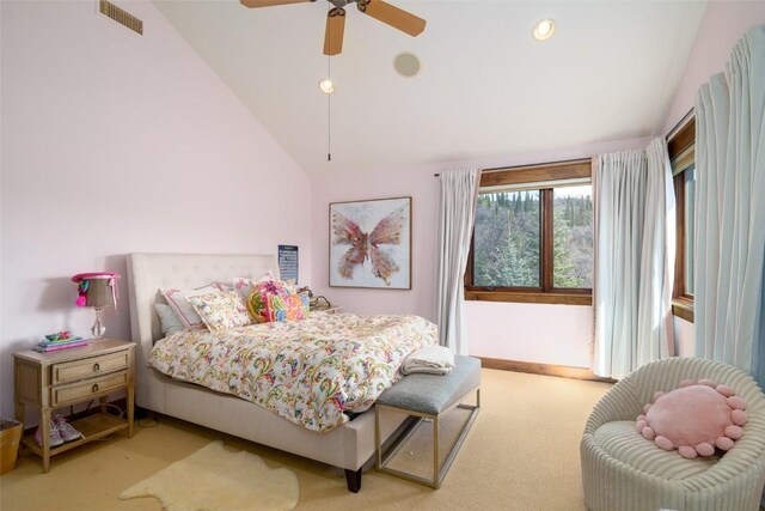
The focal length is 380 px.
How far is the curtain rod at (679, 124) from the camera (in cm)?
285.0
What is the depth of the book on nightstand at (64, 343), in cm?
240.8
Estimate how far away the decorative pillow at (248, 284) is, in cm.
346.5
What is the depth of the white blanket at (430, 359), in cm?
246.1
